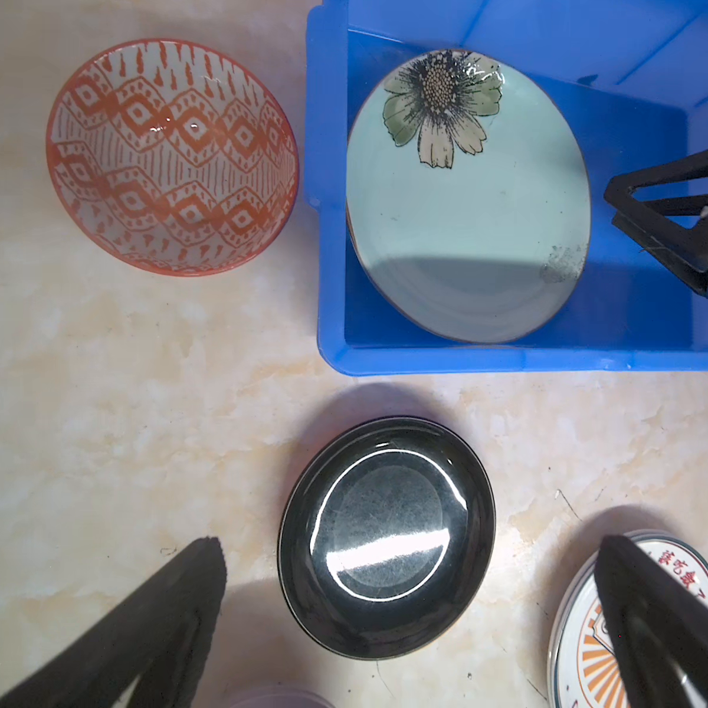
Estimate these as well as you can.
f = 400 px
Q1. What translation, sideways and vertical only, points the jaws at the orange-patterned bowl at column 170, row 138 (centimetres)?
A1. 13.9 centimeters to the left and 8.2 centimeters up

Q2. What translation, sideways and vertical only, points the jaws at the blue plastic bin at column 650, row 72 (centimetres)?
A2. 20.9 centimeters to the right and 12.7 centimeters up

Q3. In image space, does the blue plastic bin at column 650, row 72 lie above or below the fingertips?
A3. above

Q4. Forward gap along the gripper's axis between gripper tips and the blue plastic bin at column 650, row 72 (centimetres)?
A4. 32.2 centimeters

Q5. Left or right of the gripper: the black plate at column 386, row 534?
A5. left

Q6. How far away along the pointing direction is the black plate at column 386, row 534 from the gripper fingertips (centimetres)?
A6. 13.2 centimeters

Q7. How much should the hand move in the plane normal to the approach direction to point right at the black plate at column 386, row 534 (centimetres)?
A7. 1.0 centimeters to the left and 15.3 centimeters down

